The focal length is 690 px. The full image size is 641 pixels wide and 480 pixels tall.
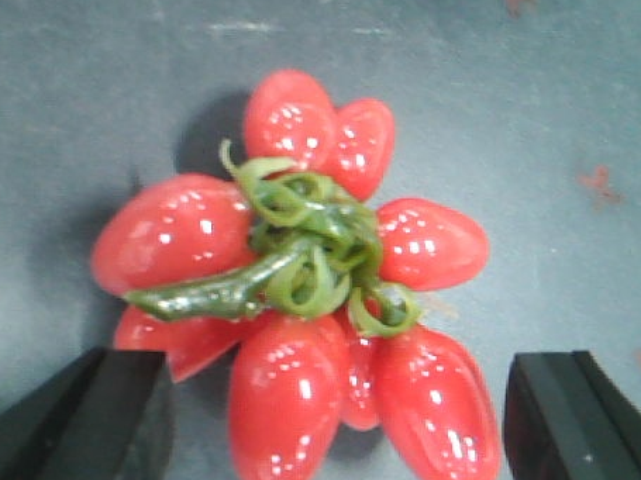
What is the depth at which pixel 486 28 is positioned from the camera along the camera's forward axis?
0.646 ft

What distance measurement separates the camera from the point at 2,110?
152 millimetres

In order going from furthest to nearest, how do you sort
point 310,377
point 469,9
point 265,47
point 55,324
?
point 469,9 > point 265,47 > point 55,324 > point 310,377

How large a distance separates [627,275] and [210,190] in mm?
137

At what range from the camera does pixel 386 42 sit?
186mm

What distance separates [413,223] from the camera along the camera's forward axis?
0.463 feet

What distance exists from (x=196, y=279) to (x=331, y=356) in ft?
0.09

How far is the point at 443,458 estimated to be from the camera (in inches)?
5.37

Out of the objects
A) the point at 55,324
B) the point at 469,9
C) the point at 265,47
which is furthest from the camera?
the point at 469,9

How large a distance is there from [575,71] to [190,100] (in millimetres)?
116

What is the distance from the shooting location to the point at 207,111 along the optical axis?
0.17 m

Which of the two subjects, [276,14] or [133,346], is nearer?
[133,346]

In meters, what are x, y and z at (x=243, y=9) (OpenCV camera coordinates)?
(-0.019, -0.058, 0.173)

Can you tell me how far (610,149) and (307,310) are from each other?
130mm

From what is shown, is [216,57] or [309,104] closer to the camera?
[309,104]

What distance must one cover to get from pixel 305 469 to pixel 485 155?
10.5 centimetres

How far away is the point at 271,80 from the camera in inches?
5.54

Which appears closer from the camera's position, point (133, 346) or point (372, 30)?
point (133, 346)

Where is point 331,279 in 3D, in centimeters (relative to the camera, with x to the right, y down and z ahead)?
(0.2, 0.7, 12.6)

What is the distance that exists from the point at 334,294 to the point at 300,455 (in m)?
0.03

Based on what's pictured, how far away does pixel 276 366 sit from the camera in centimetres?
12.1

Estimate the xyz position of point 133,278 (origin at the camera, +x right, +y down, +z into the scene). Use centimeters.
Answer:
(-3.2, 0.6, 12.0)

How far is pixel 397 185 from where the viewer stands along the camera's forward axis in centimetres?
18.1
